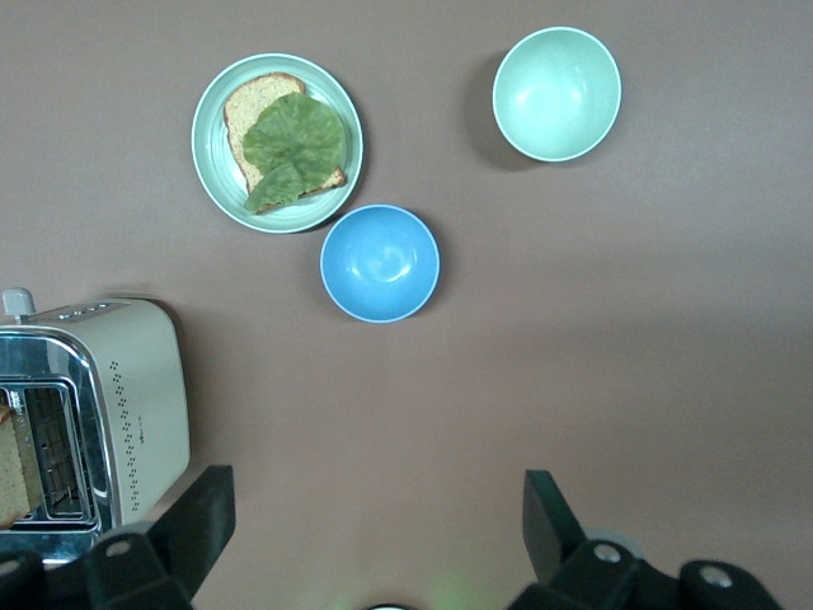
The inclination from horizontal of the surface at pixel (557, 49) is 45°.
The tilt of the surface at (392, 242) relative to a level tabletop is 15°.
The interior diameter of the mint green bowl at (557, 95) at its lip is 127 mm.
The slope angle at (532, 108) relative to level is 3°.
